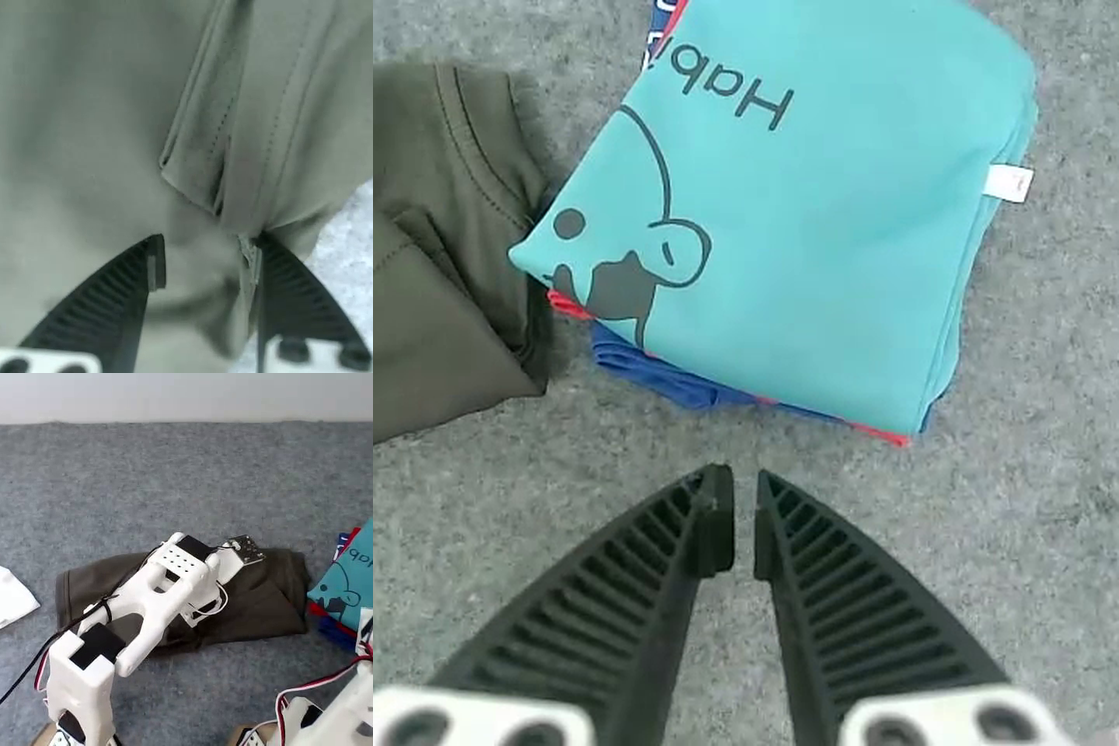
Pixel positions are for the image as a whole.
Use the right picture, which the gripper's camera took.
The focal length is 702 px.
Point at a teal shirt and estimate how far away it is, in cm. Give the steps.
Location: (801, 202)
Edges: (611, 117), (972, 263)
Apparent size = √((972 − 611)² + (263 − 117)²) = 389 px
Real size ≈ 13.4 cm
Depth = focal length × real size ÷ apparent size = 702 × 13.4 ÷ 389 = 24.2 cm
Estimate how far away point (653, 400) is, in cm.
28.4
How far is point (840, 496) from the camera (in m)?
0.30
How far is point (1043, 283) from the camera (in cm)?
33.2
